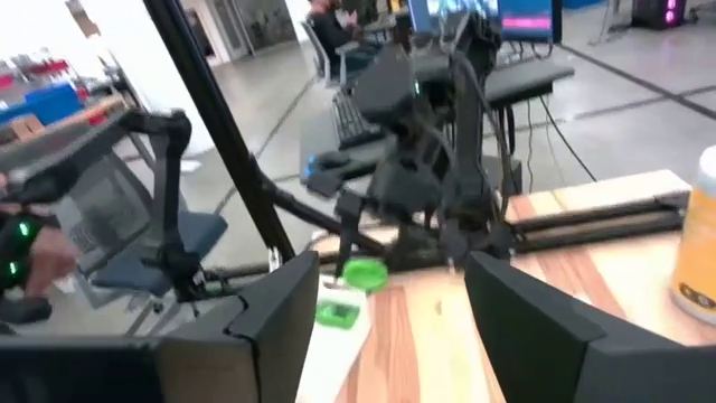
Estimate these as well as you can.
<question>For pixel x=675, y=45 and pixel x=675, y=118, how much farther from the camera is the first in m?</question>
<answer>1.09</answer>
<question>how far away is pixel x=120, y=47 from the camera in this shot
I need it in m.</question>
<answer>3.78</answer>
<question>So how far away from us is pixel x=430, y=374 in this picture in m?</question>
<answer>0.52</answer>
<question>Could you estimate how far pixel x=565, y=102 is from the camera in m?</question>
<answer>3.20</answer>
<question>What distance is pixel x=58, y=50 from the camera at in m?</question>
<answer>3.92</answer>
<question>Is pixel x=204, y=283 in excess of 1.2 m from the lens? Answer yes or no.</question>
<answer>No</answer>
<question>How far is pixel x=58, y=50 to pixel x=120, y=47 in m?</question>
<answer>0.78</answer>
